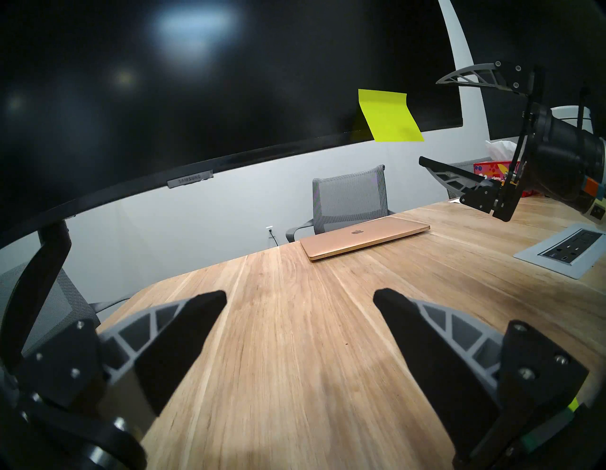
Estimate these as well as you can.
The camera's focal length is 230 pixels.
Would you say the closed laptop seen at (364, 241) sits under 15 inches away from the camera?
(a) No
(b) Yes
a

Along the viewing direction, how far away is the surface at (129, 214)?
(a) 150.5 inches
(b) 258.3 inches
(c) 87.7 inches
c

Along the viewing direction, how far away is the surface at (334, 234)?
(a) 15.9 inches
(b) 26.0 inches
b

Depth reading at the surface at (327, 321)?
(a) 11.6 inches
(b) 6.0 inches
a

